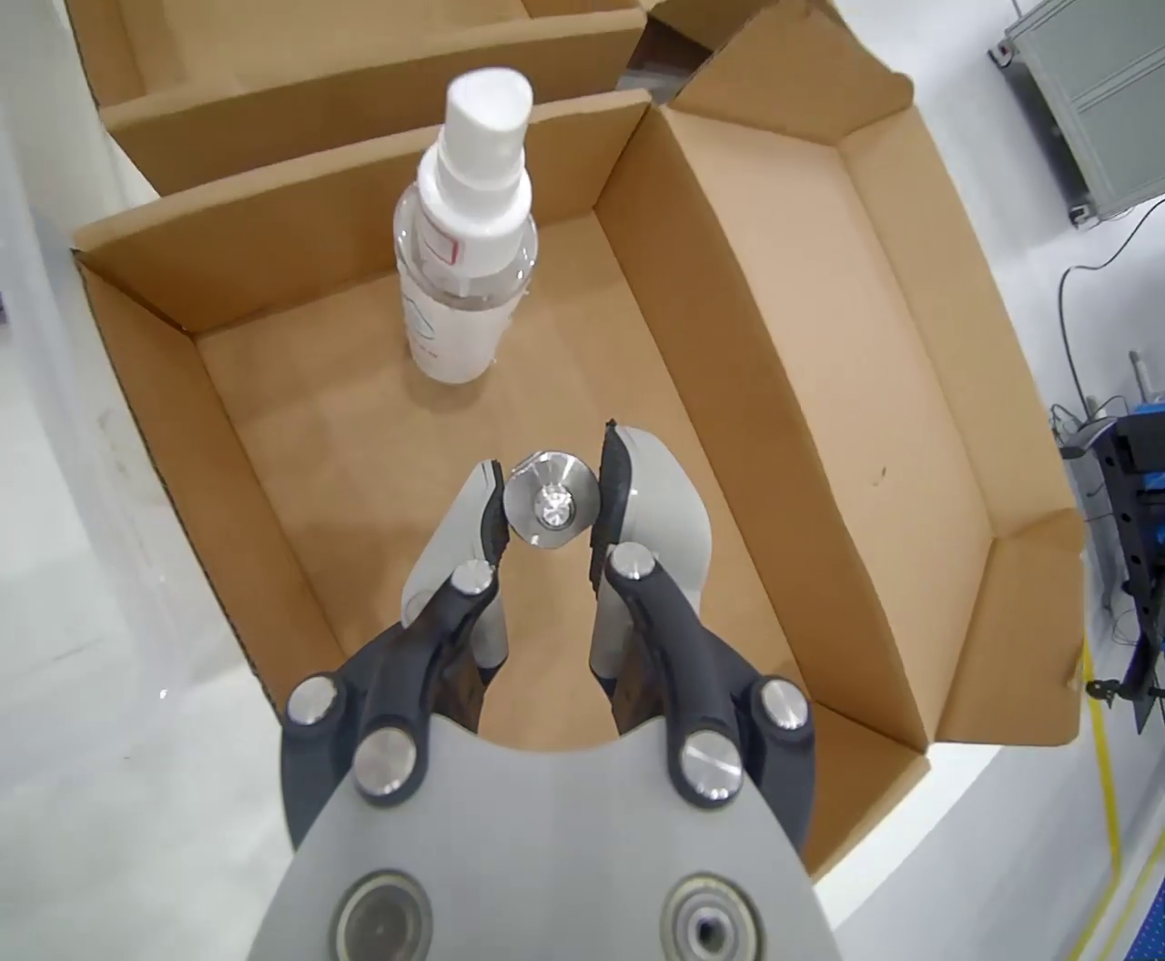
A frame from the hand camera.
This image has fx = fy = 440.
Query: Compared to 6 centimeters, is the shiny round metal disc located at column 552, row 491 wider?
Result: no
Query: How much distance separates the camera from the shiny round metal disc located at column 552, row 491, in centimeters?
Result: roughly 11.4 centimeters
